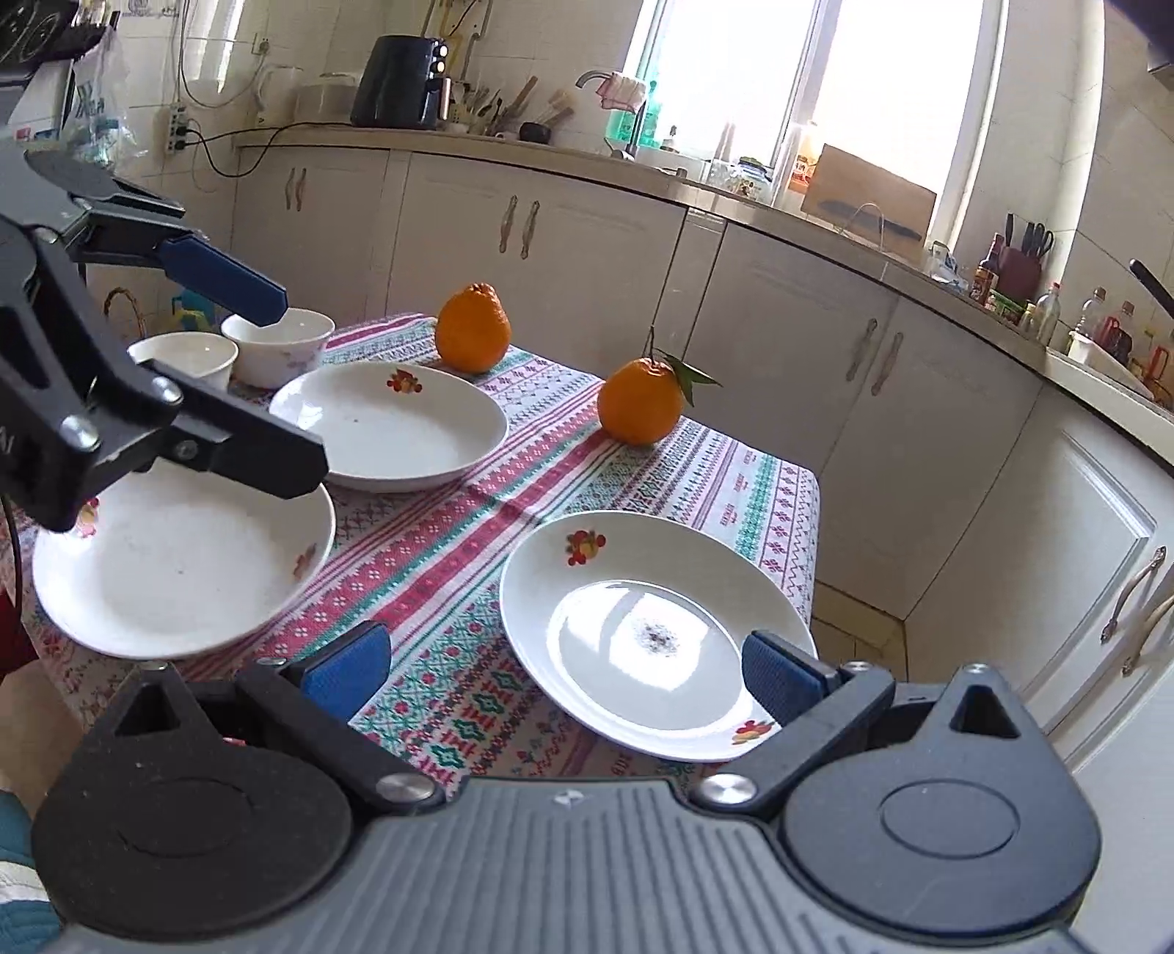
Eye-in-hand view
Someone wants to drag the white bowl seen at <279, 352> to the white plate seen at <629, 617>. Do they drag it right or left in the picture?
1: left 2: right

2: right

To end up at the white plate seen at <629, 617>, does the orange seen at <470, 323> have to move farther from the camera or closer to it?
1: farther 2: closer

2: closer

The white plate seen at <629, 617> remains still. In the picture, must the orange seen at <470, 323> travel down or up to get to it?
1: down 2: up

1: down

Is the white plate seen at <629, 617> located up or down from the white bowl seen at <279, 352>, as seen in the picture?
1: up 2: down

2: down

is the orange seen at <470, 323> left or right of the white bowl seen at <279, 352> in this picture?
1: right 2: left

1: right

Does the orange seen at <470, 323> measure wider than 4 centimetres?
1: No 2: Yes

2: Yes

